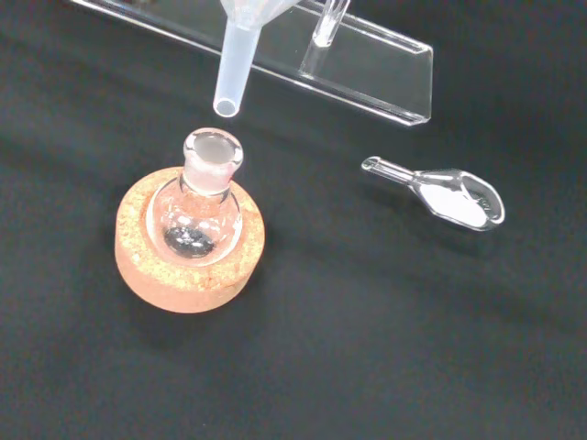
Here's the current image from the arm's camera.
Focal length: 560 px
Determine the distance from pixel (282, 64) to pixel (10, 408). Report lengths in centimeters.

29.7cm

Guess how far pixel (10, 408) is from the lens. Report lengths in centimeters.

I'd say 25.5cm.

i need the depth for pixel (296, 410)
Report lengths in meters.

Looks like 0.295m.

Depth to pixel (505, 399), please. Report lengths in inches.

13.4in from the camera.

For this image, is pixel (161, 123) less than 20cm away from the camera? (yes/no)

no

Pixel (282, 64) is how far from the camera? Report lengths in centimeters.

It's roughly 43.3cm from the lens.

